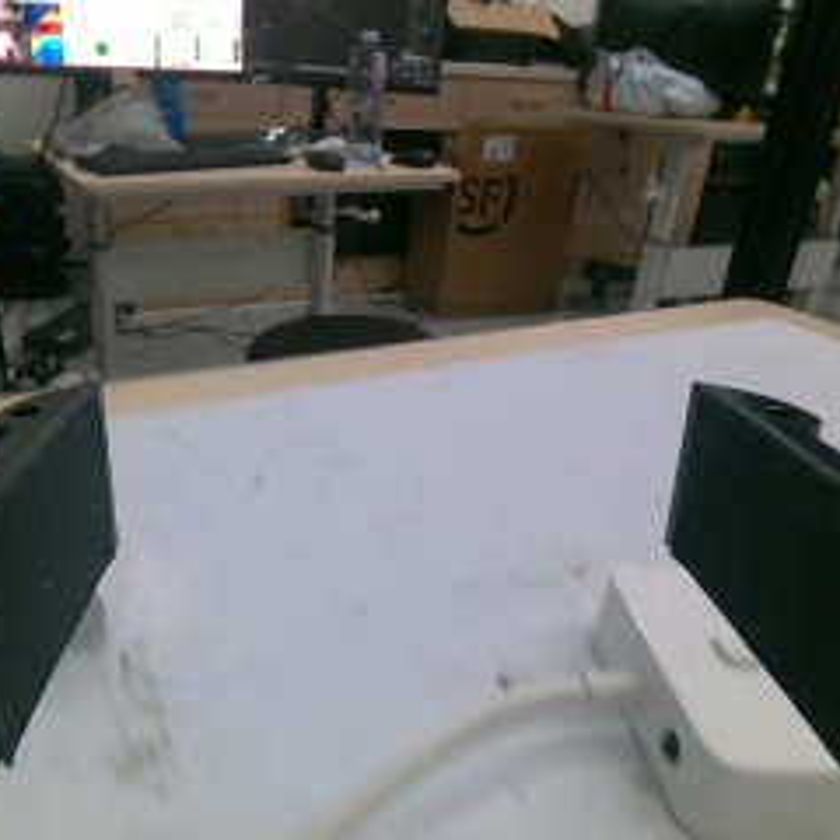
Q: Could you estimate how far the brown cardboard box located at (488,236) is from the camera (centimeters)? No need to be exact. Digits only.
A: 270
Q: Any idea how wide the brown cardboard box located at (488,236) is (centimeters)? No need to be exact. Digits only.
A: 59
